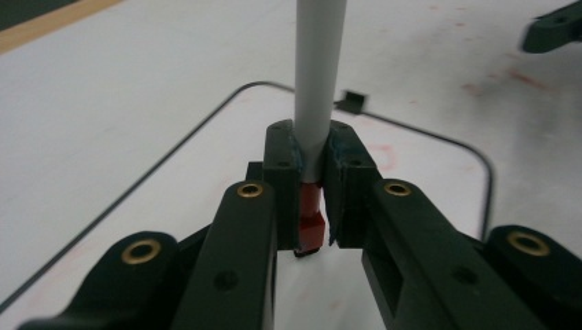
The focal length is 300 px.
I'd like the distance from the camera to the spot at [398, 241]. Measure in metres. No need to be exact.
0.06 m

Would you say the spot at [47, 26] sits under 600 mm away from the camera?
yes

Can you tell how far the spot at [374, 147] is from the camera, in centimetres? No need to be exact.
17 cm

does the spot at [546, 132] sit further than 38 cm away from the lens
no

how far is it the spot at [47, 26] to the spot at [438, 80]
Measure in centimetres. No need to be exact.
37 cm

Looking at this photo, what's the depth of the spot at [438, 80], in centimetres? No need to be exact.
22 cm

